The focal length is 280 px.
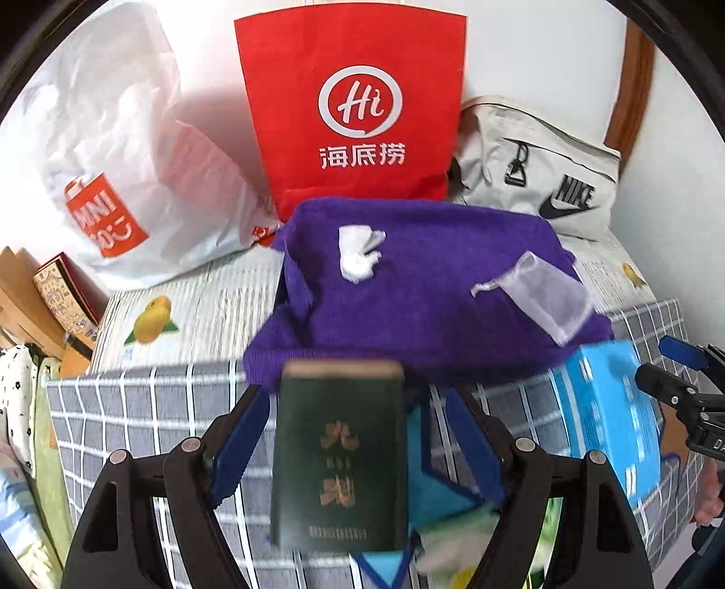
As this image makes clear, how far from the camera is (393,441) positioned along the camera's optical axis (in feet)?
0.48

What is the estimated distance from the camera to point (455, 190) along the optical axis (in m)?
0.38

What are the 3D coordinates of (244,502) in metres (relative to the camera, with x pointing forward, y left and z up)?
(0.165, 0.087, -0.144)

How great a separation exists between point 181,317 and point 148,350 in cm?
5.5

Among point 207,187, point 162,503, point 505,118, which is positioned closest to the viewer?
point 162,503

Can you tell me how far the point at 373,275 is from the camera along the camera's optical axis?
0.936 ft

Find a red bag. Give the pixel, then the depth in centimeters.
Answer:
(358, 113), 23.3 centimeters

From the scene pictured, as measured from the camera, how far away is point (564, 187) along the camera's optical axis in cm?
28.3

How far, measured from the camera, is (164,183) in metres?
0.18

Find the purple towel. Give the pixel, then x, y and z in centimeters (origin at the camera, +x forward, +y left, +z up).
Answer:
[422,289], at (27.7, -6.5, 2.6)

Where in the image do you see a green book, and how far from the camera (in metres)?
[340, 453], 0.142 metres

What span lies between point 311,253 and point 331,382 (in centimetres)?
17.2

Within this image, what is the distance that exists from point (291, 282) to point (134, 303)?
0.771ft

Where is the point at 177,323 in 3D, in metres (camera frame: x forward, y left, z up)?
(0.262, 0.199, -0.010)

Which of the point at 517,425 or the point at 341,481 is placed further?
the point at 517,425

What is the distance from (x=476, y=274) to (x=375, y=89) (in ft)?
0.75

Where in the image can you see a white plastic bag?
(113, 158)

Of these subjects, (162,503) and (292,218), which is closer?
(162,503)

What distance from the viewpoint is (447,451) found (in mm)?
193

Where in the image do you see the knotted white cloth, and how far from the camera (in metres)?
(360,254), 0.280 metres

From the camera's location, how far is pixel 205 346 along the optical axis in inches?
9.75

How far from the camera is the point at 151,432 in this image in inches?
7.38
